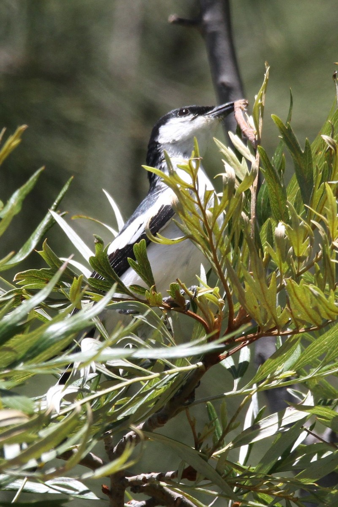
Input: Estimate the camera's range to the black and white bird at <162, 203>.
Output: about 400mm
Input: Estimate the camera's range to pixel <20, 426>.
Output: about 189mm
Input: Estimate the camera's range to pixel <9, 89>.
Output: about 526mm
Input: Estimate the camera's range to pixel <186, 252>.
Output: about 383mm
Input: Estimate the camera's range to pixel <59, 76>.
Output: about 552mm
